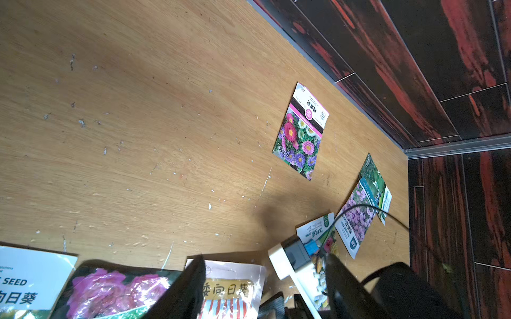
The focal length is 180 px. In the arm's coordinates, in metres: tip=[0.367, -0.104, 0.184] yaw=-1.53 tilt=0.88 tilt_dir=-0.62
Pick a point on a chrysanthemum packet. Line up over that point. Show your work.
Chrysanthemum packet: at (300, 132)
Going straight down, the gripper lands at: (181, 224)
Gap right in the image ≈ 0.227 m
Gap up in the image ≈ 0.160 m
Image right, in the arm's axes = (cos(yaw), sin(yaw)) = (cos(-1.53), sin(-1.53)) = (0.041, -0.999)
Image up, in the arm's axes = (-sin(yaw), cos(yaw)) = (0.999, 0.041)
Move = gap right × image right + gap up × image up = 0.227 × (0.041, -0.999) + 0.160 × (0.999, 0.041) = (0.169, -0.220) m
Target = tip + move = (0.367, -0.104) + (0.169, -0.220) = (0.536, -0.324) m
Length of the move = √(0.169² + (-0.220)²) = 0.277 m
Lined up before moving (within 0.02 m)? 0.277 ≥ 0.02, so no
